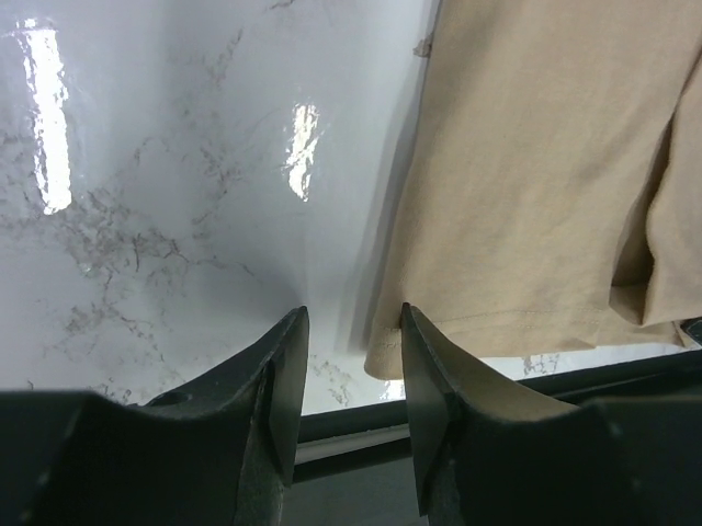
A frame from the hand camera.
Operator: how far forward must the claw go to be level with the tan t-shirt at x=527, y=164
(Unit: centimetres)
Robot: Still 5.0 centimetres.
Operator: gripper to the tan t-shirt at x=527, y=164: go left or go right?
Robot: right
